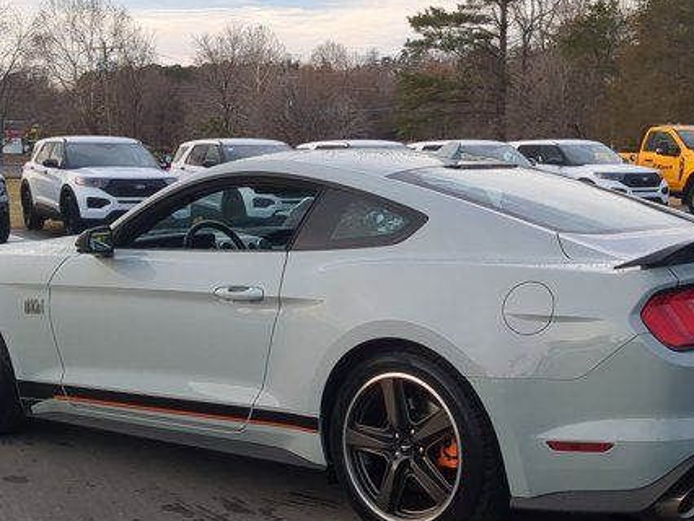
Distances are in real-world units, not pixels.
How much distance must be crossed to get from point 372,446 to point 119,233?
73.2 inches

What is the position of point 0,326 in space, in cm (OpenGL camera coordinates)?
(-181, -35, -588)

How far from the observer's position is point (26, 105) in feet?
264

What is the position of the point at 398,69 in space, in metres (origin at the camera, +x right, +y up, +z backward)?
(3.02, 11.20, -65.51)

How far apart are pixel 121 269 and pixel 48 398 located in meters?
0.86

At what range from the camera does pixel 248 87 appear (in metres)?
78.0

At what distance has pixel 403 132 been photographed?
61925mm

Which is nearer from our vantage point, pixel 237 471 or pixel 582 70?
pixel 237 471

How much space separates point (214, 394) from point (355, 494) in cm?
83

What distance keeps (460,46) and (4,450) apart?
56885mm

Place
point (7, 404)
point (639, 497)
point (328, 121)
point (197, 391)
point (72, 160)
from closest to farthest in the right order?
point (639, 497), point (197, 391), point (7, 404), point (72, 160), point (328, 121)

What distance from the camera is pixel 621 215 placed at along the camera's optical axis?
4828mm

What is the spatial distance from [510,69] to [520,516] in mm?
60182

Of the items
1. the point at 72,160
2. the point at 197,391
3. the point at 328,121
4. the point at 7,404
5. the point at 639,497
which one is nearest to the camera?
the point at 639,497

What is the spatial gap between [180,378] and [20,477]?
1.04m

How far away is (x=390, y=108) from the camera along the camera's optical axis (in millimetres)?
69521

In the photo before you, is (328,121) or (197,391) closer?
(197,391)

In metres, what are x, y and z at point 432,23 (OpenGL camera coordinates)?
(4.63, 12.79, -60.41)

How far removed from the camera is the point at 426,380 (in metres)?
4.19

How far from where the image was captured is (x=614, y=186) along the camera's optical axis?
21963 millimetres

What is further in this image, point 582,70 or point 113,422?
point 582,70

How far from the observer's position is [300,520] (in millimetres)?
4724

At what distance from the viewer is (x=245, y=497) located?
5.08 metres
